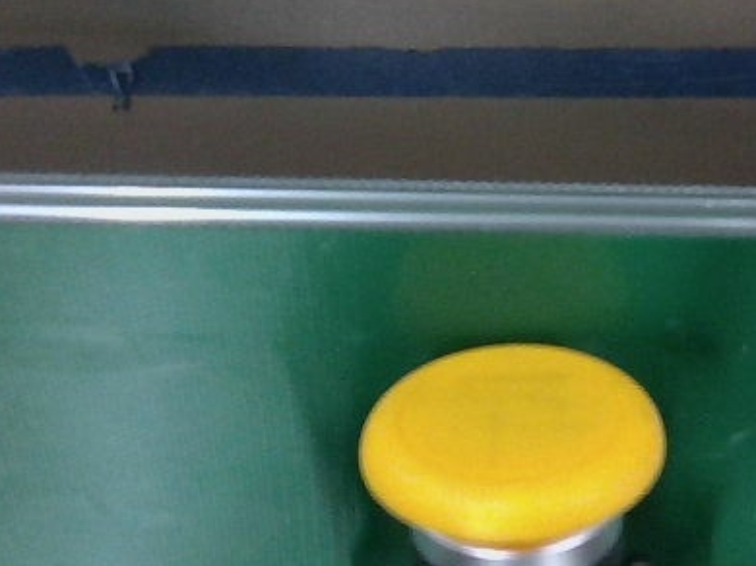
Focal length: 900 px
Tip to tip, the yellow button at (516, 444) measures about 43 mm.
Measured across, the yellow button at (516, 444) comes to 30 mm.
